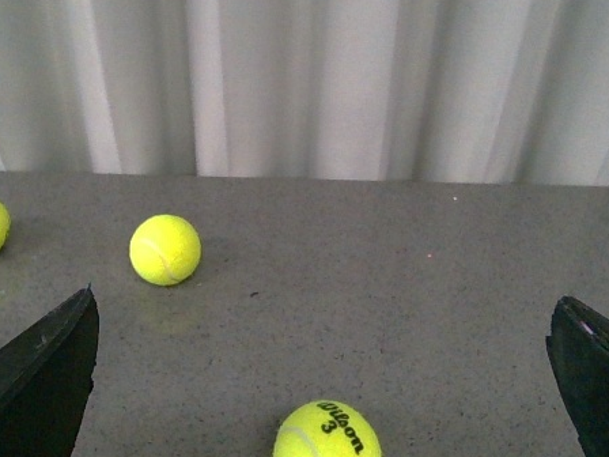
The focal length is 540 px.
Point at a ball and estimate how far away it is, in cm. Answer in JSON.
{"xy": [328, 453], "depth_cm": 32.0}
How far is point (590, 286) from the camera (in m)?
0.540
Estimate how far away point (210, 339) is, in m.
0.468
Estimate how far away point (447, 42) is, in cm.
65.3
